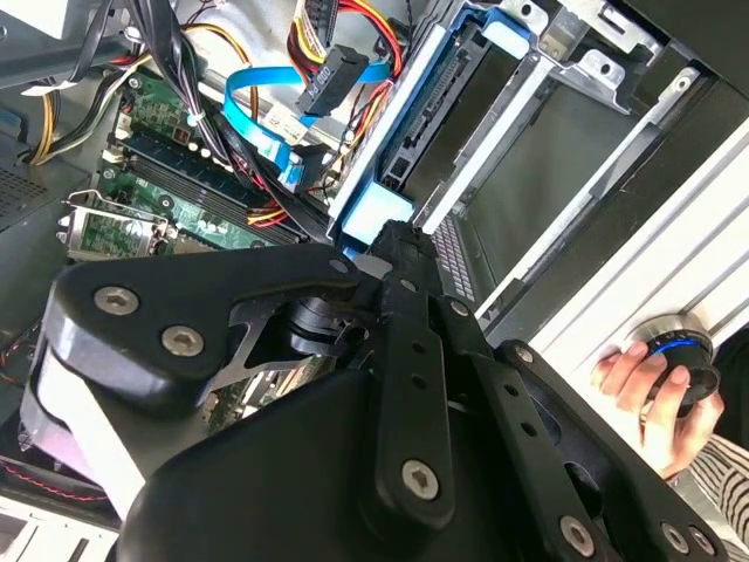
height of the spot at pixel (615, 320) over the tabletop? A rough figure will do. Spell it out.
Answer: Zero millimetres
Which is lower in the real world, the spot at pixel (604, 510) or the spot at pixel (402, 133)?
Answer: The spot at pixel (402, 133)
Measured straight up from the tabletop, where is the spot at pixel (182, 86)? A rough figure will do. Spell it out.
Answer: Seventy-eight millimetres
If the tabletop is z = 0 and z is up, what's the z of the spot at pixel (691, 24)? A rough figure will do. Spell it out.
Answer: One hundred seventy-four millimetres
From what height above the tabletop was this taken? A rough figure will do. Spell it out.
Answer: Three hundred thirty-eight millimetres
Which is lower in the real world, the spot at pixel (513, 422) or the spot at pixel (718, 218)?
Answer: The spot at pixel (718, 218)
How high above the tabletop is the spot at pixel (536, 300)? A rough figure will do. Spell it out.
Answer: One hundred seventy-three millimetres
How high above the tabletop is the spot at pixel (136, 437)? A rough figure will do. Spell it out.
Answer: Two hundred ninety-five millimetres
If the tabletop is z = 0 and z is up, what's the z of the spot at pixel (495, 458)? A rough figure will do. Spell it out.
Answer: Two hundred eighty-five millimetres
